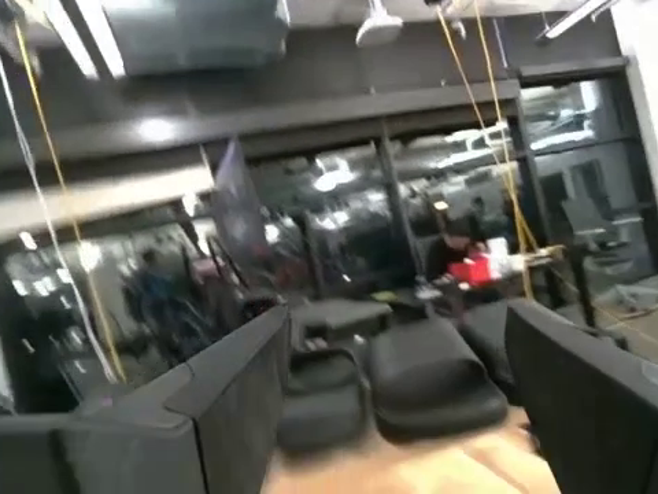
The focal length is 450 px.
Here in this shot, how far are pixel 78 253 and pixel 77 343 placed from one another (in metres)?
0.66

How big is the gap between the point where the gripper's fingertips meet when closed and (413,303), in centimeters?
237.9

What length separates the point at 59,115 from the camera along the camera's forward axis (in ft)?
10.33

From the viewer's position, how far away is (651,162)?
4473 mm

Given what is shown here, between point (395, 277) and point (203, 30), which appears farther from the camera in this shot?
point (395, 277)

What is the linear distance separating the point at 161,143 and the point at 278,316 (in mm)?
3514

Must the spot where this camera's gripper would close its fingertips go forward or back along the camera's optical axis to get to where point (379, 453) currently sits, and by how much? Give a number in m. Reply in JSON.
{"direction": "forward", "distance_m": 0.228}

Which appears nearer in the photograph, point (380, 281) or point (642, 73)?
point (380, 281)

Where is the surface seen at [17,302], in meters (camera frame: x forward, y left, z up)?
(3.278, 2.190, -0.392)

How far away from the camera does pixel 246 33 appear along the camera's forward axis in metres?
2.97

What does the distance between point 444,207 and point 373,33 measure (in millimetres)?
1948

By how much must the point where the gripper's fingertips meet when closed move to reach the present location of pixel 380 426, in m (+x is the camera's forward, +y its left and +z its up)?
(0.247, -0.023, -0.125)

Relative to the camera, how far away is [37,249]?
3.32 meters

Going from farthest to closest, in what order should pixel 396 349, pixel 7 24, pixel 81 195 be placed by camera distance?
1. pixel 81 195
2. pixel 7 24
3. pixel 396 349

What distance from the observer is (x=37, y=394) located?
3.30 metres

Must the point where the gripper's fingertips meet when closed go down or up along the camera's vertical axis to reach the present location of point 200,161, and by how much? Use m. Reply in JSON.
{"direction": "up", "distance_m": 0.670}

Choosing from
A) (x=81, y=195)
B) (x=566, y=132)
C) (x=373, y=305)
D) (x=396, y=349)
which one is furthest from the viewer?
(x=566, y=132)

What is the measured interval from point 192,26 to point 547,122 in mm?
3444

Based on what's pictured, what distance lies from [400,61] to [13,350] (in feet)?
12.36

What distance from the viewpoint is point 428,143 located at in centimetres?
405.0

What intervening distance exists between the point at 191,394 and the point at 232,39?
10.821 feet

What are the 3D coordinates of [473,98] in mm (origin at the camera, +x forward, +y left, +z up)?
(4084, -1363, 1399)

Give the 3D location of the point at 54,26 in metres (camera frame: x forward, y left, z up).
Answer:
(1.939, 1.148, 0.922)

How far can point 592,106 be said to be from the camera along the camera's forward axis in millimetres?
4487

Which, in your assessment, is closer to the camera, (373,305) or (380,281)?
(373,305)

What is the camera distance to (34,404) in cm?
329.2

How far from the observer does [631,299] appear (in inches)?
146.01
